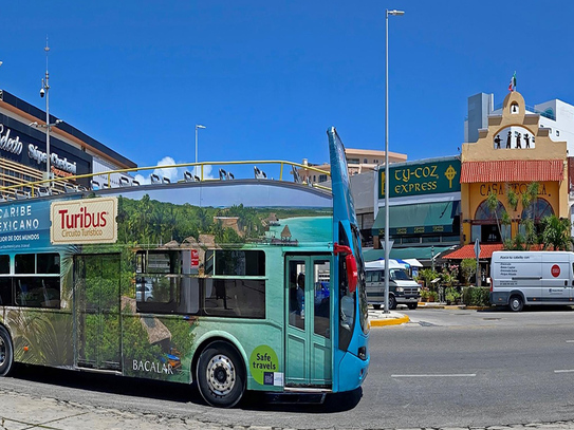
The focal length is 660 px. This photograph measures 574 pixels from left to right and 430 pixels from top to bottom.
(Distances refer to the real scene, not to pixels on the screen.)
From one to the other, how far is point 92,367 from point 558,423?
667 cm

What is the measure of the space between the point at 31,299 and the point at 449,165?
123 ft

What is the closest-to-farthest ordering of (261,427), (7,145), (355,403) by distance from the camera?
1. (261,427)
2. (355,403)
3. (7,145)

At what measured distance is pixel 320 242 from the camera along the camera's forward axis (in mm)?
8657

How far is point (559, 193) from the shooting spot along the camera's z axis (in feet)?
140

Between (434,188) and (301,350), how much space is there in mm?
38891

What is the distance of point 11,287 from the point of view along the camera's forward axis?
37.7 feet

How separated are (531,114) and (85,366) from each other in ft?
134

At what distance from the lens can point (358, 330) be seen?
28.5 feet

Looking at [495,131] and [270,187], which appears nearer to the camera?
[270,187]

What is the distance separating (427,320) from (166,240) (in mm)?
16341

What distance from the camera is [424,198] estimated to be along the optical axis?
4676cm

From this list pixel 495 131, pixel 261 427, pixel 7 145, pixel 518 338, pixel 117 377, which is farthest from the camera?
pixel 7 145

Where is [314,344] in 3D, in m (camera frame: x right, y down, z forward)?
(0.35, 1.68, 8.59)

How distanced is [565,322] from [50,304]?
17.3 metres

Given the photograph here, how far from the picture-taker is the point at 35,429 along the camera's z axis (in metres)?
7.53

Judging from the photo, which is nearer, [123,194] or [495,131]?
[123,194]

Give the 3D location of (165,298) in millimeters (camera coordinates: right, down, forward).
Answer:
(-1754, 1203, 9565)

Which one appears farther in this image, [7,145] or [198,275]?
[7,145]

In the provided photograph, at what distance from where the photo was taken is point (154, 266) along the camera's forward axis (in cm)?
968

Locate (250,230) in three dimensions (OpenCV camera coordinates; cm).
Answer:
(-50, 21, 897)

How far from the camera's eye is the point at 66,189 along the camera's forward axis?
1093 cm

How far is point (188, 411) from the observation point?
29.5 feet
